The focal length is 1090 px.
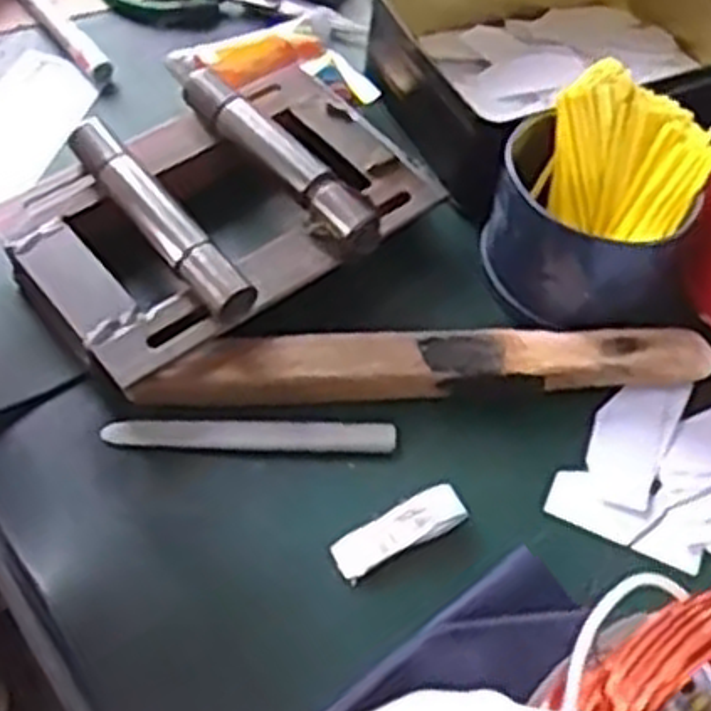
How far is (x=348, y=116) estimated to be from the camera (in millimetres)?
607

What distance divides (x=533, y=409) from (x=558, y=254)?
0.077 meters

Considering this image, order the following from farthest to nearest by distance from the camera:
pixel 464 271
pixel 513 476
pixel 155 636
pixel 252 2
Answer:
pixel 252 2
pixel 464 271
pixel 513 476
pixel 155 636

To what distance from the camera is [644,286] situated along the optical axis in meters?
0.540

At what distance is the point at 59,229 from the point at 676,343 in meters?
0.316

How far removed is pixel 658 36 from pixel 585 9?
2.10 inches

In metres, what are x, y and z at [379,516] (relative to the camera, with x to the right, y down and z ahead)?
(0.011, 0.069, 0.494)

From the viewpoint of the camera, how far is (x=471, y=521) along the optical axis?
0.501 m

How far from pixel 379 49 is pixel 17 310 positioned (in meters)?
0.266

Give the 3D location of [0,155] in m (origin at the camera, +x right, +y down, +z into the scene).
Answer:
(-0.204, -0.115, 0.627)

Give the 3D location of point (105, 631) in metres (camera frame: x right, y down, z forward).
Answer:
(-0.100, 0.109, 0.467)

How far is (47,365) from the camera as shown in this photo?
543 millimetres

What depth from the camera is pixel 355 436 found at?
0.520 m

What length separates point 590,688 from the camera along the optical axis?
0.279 m

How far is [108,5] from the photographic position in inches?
28.26

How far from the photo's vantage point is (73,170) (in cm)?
58.9

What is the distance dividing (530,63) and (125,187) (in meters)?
0.266

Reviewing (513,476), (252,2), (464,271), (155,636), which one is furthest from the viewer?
(252,2)

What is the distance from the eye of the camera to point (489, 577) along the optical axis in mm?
481

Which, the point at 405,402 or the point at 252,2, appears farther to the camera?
the point at 252,2

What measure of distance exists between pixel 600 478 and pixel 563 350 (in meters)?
0.063

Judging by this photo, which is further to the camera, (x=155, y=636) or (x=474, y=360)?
(x=474, y=360)

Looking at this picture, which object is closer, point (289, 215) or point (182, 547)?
point (182, 547)
